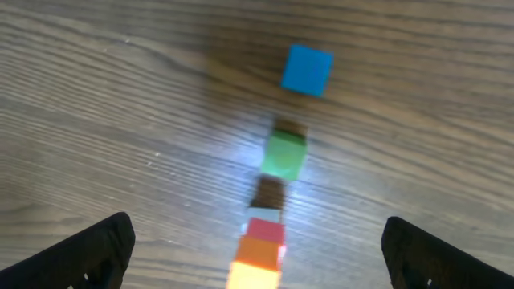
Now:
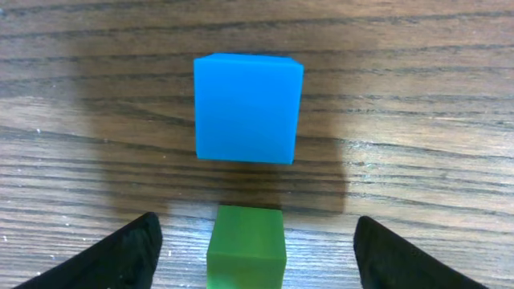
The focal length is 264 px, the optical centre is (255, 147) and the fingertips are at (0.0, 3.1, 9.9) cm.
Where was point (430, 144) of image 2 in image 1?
[388, 115]
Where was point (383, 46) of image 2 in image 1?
[369, 61]
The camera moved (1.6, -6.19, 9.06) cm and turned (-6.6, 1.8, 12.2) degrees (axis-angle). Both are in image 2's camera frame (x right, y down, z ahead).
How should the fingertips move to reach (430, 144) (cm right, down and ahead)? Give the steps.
Match in image 1: (388, 115)
Lens distortion: small
Corrected for the turn = (388, 115) rotated by (6.6, -1.8, -12.2) degrees = (368, 57)
Parallax in y = 57 − 144 = -87 px
Pixels from centre = 57 − 147 = -90 px
Depth = (focal length × move down − pixels from centre × move ahead) / parallax = (264 × (-6.19) − (-90) × 9.06) / (-87) = (-1634.16 − (-815.4)) / (-87) = -818.76 / (-87) = 9.4 cm
Right of the camera = (x − centre x) × depth / focal length = (430 − 255) × 9.4 / 264 = 6.2 cm
Down from the camera = (y − centre y) × depth / focal length = (144 − 147) × 9.4 / 264 = -0.1 cm
From the fingertips = (right, down, depth) − fingertips = (6.2, -0.1, 9.4) − (0.0, 3.1, 9.9) = (6.2, -3.2, -0.5) cm
Between the fingers? no
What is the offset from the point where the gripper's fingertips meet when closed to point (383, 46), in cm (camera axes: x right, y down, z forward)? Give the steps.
Match in image 1: (369, 61)
Lens distortion: small
Corrected for the turn = (369, 61) rotated by (6.6, -1.8, -12.2) degrees = (340, 5)
Parallax in x = 340 − 383 = -43 px
Pixels from centre = 340 − 255 = 85 px
Depth = (focal length × move right − pixels from centre × move ahead) / parallax = (264 × 1.6 − 85 × 9.06) / (-43) = (422.4 − 770.1) / (-43) = -347.7 / (-43) = 8.1 cm
Right of the camera = (x − centre x) × depth / focal length = (383 − 255) × 8.1 / 264 = 3.9 cm
Down from the camera = (y − centre y) × depth / focal length = (46 − 147) × 8.1 / 264 = -3.1 cm
From the fingertips = (right, down, depth) − fingertips = (3.9, -3.1, 8.1) − (0.0, 3.1, 9.9) = (3.9, -6.2, -1.8) cm
Between the fingers? no
